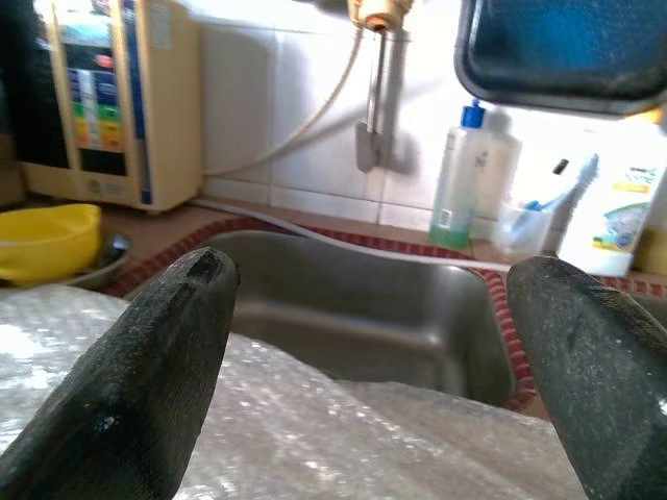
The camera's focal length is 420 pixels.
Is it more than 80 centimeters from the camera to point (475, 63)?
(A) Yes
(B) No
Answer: B
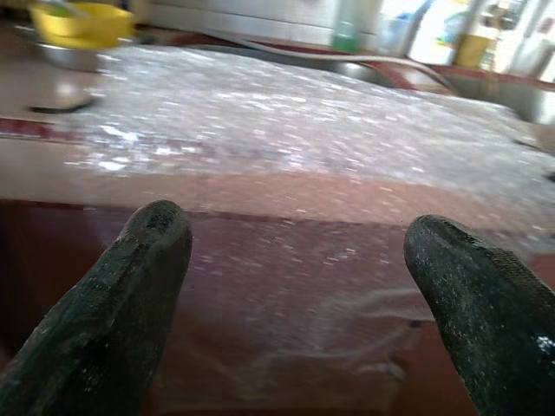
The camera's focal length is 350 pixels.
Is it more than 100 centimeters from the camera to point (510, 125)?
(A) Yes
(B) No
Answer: B
